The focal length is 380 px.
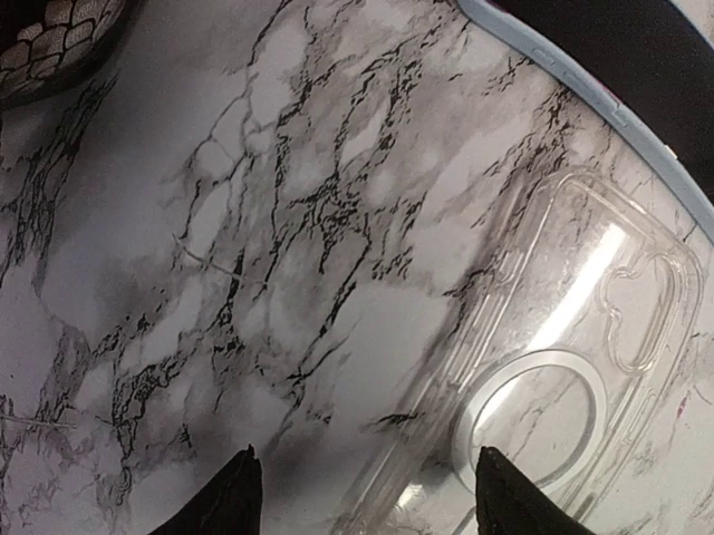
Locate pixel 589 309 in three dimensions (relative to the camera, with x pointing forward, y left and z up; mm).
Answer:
(103, -70, -11)

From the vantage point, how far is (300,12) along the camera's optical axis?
3.66 inches

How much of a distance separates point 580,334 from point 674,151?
70 millimetres

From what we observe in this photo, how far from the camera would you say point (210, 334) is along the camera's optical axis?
9.7 cm

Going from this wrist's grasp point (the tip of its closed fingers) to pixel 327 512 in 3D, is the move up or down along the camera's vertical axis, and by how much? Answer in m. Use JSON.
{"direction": "down", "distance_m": 0.021}

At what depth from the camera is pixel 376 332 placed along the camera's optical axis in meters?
0.10

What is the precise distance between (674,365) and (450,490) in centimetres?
9.7

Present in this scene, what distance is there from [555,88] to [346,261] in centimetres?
8.5

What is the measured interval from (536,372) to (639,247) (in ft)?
0.18

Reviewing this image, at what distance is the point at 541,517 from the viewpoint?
0.187ft

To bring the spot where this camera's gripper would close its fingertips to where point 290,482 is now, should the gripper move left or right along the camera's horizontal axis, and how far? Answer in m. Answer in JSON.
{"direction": "left", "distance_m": 0.023}

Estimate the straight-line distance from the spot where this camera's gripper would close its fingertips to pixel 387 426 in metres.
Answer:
0.01

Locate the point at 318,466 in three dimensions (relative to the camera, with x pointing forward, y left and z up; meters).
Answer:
(0.101, 0.013, -0.056)

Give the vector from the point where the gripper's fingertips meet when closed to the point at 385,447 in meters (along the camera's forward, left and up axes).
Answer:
(0.008, -0.005, 0.003)

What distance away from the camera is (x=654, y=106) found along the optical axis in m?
0.09

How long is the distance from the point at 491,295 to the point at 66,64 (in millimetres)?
134

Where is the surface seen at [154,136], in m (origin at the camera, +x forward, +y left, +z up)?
(0.093, 0.061, 0.040)

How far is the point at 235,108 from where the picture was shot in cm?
9.4

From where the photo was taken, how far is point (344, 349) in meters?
0.10

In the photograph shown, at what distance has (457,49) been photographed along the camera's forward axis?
96 millimetres

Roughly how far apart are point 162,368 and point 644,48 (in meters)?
0.19

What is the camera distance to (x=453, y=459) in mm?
103
